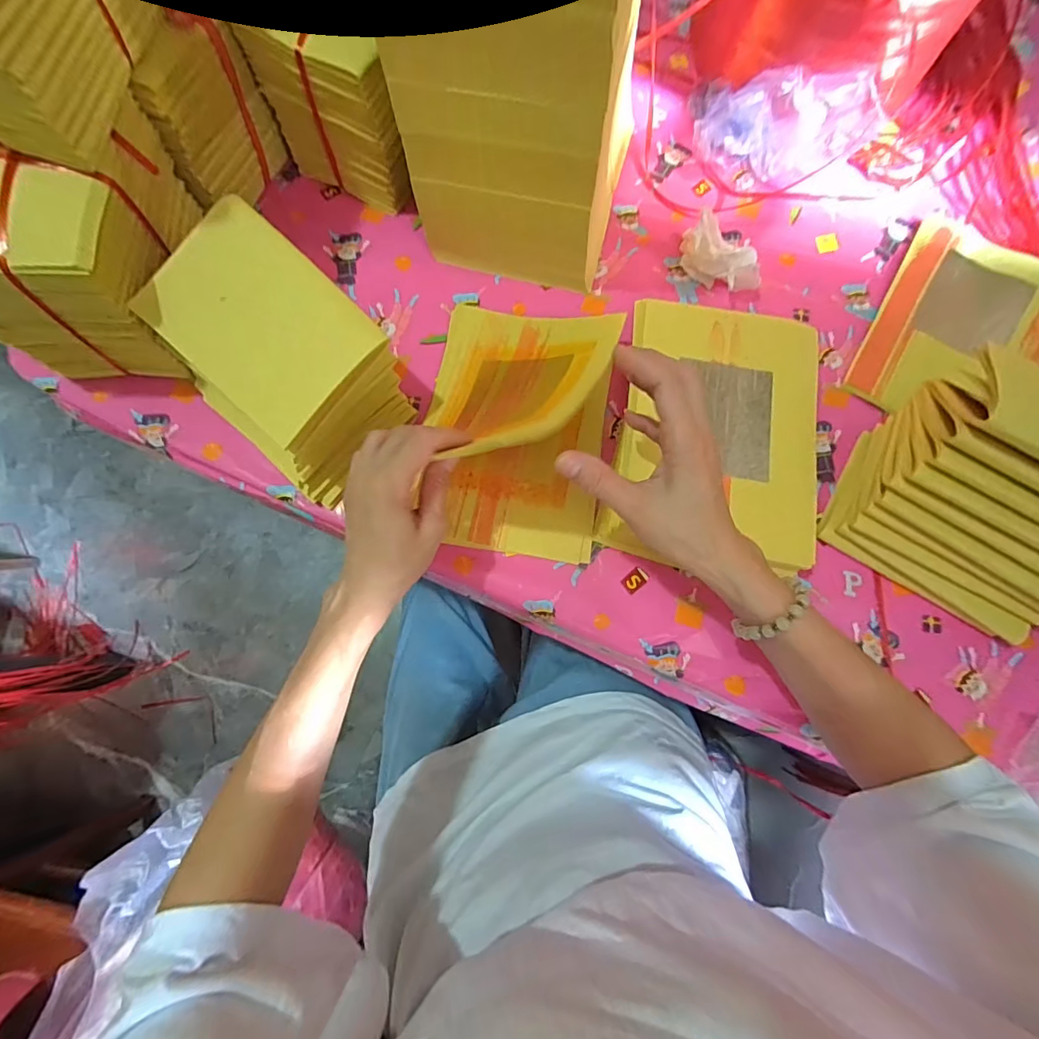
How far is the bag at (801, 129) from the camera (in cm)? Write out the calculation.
Opposite edges: (692, 148), (881, 104)
Physical span: about 20.0 cm
Span in the image = sqrt((881 - 692)^2 + (148 - 104)^2) = 194 px
Focal length: about 480 px
Depth = focal length * physical span / span in the image = 480 * 20.0 / 194 = 49.5 cm
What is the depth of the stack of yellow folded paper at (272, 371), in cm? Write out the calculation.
Opposite edges: (199, 222), (409, 422)
Physical span: about 24.1 cm
Span in the image = sqrt((409 - 199)^2 + (422 - 222)^2) = 290 px
Depth = focal length * physical span / span in the image = 480 * 24.1 / 290 = 39.9 cm
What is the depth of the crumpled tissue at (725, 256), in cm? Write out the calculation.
Opposite edges: (679, 253), (757, 253)
Physical span: about 7.8 cm
Span in the image = 757 - 679 = 78 px
Depth = focal length * physical span / span in the image = 480 * 7.8 / 78 = 48.0 cm
